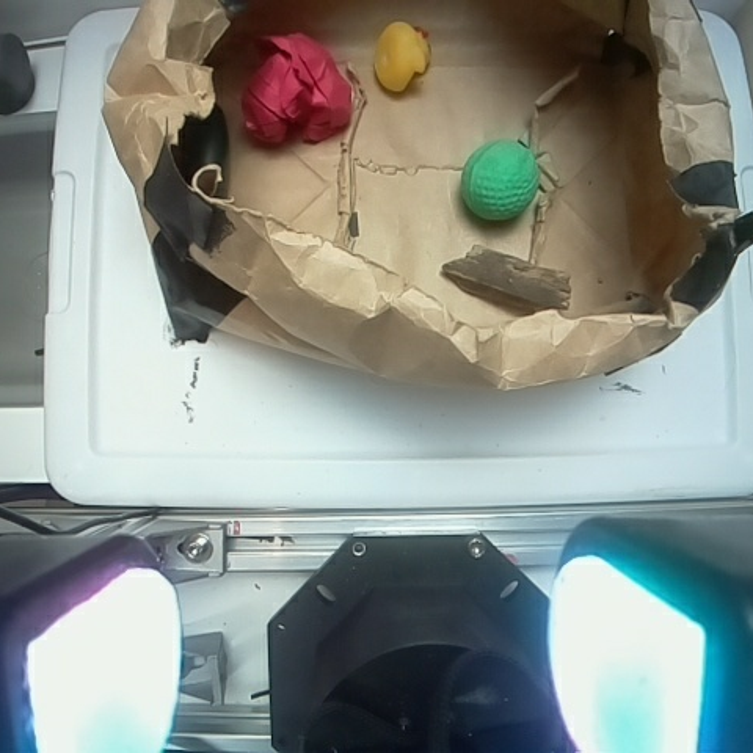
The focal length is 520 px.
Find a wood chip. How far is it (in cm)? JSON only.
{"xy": [507, 280], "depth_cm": 27.2}
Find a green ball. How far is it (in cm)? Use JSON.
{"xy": [501, 179], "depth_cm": 25.9}
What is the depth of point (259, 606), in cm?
28.1
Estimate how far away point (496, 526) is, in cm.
27.9
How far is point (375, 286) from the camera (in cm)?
18.4
